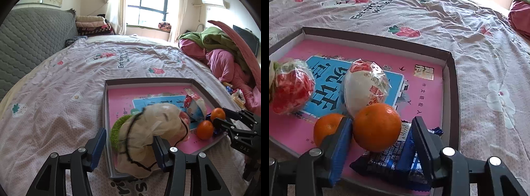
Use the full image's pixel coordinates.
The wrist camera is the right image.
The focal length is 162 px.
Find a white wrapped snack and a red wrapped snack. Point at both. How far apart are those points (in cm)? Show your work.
White wrapped snack: pixel (367, 87), depth: about 15.3 cm
Red wrapped snack: pixel (292, 89), depth: about 15.0 cm
Gap in the image plane: about 8.0 cm
Depth gap = 15.3 - 15.0 = 0.3 cm
Straight-line distance = sqrt(gap in the image plane^2 + depth gap^2) = sqrt(8.0^2 + 0.3^2) = 8.0 cm
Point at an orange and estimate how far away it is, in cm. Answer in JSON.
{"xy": [376, 126], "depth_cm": 10.0}
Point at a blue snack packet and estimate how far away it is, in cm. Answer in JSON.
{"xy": [397, 163], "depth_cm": 11.1}
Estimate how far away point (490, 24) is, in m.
0.481
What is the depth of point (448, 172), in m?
0.065
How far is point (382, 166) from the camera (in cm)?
10.9
